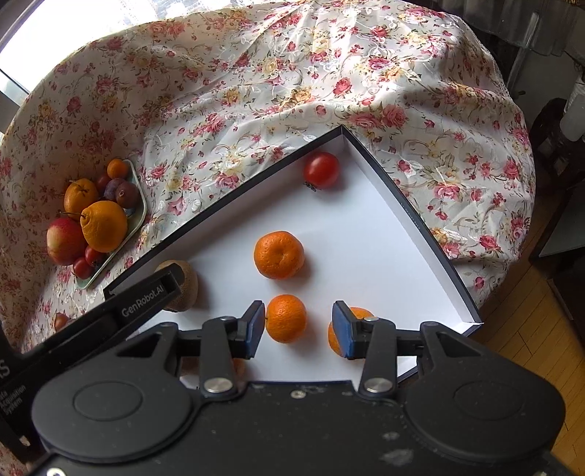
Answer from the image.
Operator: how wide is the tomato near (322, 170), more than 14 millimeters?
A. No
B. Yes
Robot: B
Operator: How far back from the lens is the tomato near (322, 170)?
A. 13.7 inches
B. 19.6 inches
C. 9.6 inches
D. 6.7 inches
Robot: C
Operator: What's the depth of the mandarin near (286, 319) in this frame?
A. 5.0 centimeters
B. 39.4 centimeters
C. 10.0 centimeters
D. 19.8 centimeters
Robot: D
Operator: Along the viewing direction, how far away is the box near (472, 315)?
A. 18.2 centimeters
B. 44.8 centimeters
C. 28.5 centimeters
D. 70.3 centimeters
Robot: A
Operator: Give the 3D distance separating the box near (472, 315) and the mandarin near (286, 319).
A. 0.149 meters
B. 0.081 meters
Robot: A
